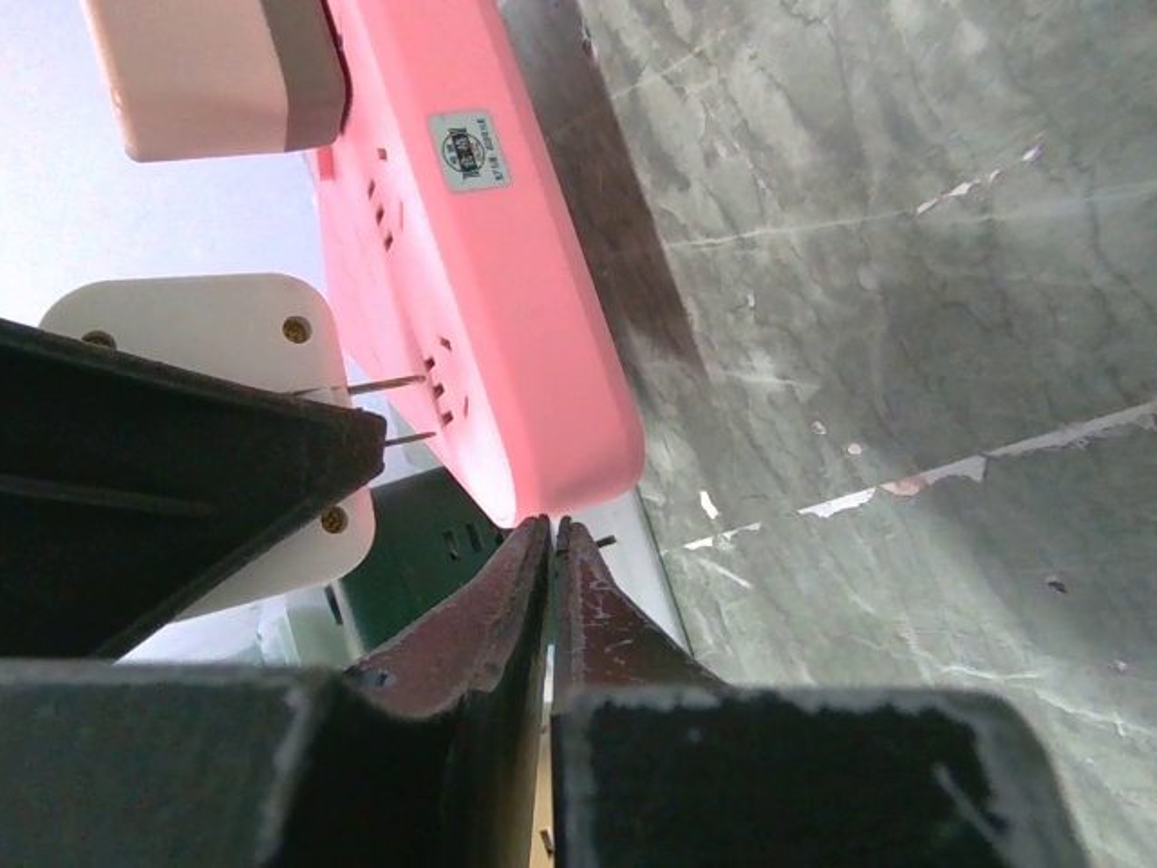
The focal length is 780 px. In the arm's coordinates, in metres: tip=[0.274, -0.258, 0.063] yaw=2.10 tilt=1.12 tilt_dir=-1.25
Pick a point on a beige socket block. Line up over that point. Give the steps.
Beige socket block: pixel (223, 67)
Where the gripper would land: (769, 456)
Error right in the image ≈ -0.100 m
Error up in the image ≈ 0.063 m
Image right, in the arm's axes = (cos(yaw), sin(yaw)) = (cos(2.10), sin(2.10)) = (-0.505, 0.863)
Image up, in the arm's axes = (-sin(yaw), cos(yaw)) = (-0.863, -0.505)
Move = error right × image right + error up × image up = -0.100 × (-0.505, 0.863) + 0.063 × (-0.863, -0.505) = (-0.004, -0.118) m
Goal = tip + move = (0.274, -0.258) + (-0.004, -0.118) = (0.270, -0.376) m
Distance to move = √((-0.004)² + (-0.118)²) = 0.118 m
Lined up already (within 0.02 m)? 0.118 ≥ 0.02, so no
